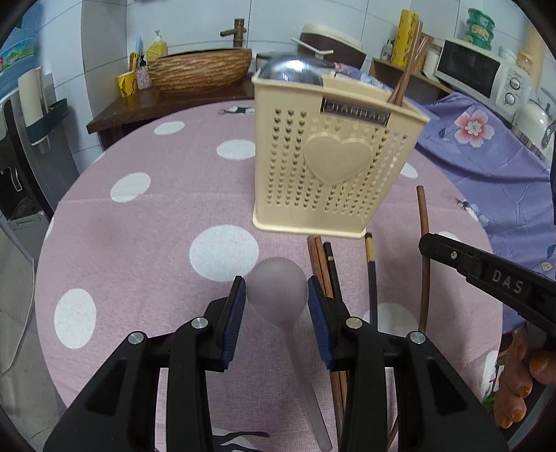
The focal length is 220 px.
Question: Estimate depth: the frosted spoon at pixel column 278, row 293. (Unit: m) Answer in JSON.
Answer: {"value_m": 0.121}

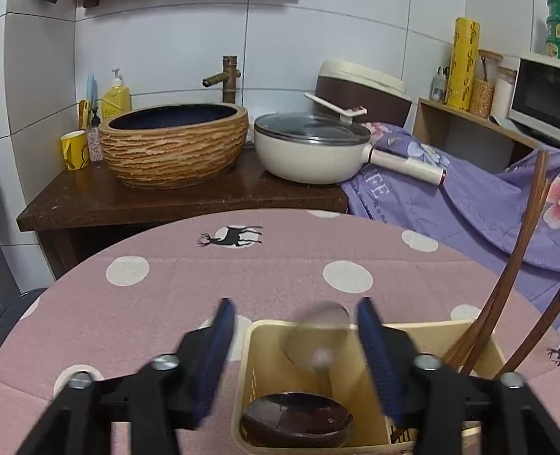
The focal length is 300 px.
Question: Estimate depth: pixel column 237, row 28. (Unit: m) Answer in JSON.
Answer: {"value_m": 0.806}

